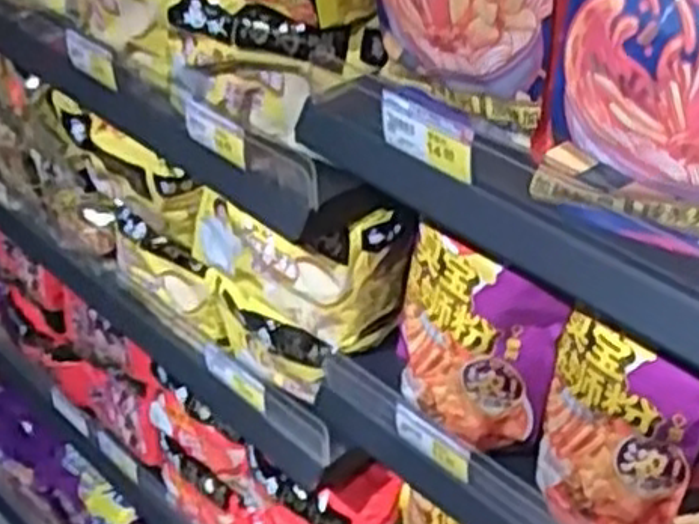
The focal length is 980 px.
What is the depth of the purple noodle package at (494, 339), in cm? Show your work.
Opposite edges: (496, 262), (451, 436)
Actual size ≈ 13.5 cm
Size in the image = sqrt((496 - 451)^2 + (436 - 262)^2) = 180 px
Distance from the camera = focal length * actual size / size in the image = 980 * 13.5 / 180 = 73.5 cm
